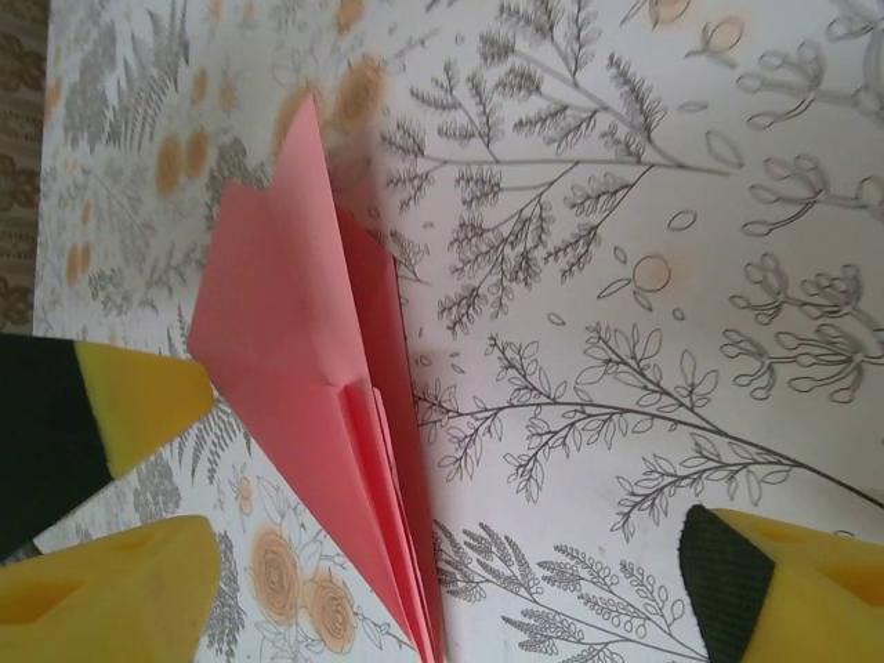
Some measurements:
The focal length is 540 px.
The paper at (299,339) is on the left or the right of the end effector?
Left.
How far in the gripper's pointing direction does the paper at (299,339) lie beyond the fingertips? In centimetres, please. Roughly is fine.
11 centimetres.
